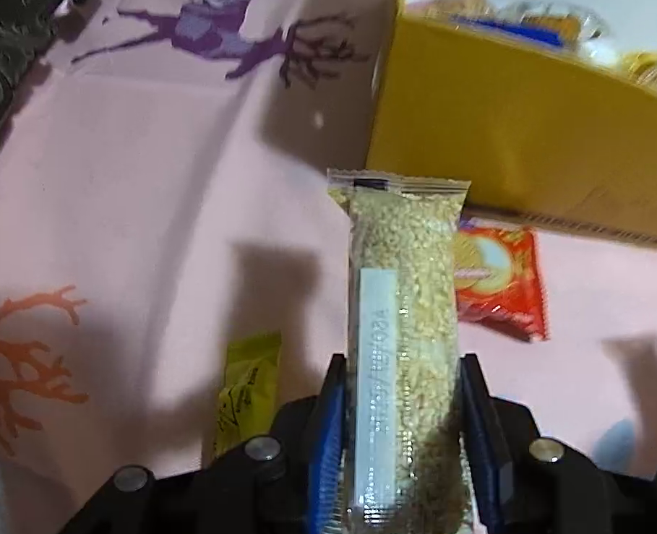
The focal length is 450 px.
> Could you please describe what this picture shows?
A black and blue gripper holds a clear-wrapped, pale, grainy bar above a light pink cloth with printed designs, with small snack packets and a yellow box nearby.
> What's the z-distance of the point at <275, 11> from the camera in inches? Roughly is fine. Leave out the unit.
12
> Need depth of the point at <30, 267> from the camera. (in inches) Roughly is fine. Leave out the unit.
8
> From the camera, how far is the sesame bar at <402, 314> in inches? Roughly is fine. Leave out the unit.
4
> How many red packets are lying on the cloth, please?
There is one red packet lying on the cloth.
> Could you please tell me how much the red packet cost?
I'm sorry, but the photo doesn't show how much the red packet cost.
